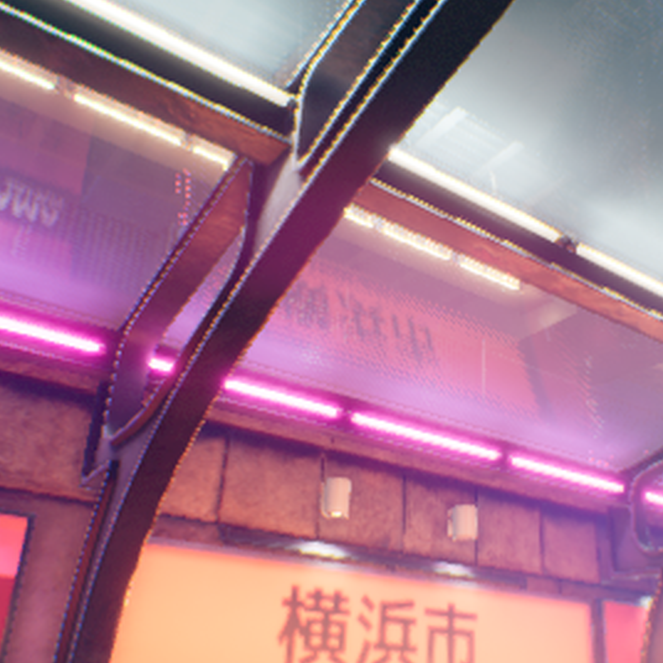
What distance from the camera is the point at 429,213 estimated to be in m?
5.87

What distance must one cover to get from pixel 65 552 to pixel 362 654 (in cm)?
326

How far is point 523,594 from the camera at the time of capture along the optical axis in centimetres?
999

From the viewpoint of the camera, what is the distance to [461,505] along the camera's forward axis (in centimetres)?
984

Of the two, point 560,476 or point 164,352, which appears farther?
point 560,476

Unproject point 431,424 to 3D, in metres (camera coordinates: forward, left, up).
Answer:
(9.22, -1.23, -1.11)

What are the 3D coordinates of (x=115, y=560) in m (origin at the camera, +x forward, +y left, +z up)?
(6.20, 1.59, -1.75)

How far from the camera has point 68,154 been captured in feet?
68.2

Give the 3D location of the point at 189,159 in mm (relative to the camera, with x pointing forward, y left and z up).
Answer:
(17838, 2890, 3643)

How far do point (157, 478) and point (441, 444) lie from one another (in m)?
4.10

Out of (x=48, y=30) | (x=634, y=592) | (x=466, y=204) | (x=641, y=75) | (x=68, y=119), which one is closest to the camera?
(x=48, y=30)

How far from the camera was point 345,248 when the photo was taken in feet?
78.2

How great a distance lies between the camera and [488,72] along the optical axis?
574 inches

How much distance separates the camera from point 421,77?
13.8 feet

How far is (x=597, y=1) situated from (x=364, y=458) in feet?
33.0

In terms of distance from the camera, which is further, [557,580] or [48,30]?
[557,580]

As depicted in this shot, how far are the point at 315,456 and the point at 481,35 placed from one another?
20.5 ft

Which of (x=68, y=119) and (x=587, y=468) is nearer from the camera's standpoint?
(x=587, y=468)

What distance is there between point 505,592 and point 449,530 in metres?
1.08

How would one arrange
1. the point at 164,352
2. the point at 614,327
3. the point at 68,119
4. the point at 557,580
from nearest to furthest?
the point at 164,352
the point at 557,580
the point at 68,119
the point at 614,327

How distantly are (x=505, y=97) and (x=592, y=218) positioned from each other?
6484 mm

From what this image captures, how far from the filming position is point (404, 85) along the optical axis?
423 centimetres

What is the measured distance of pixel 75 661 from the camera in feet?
19.9
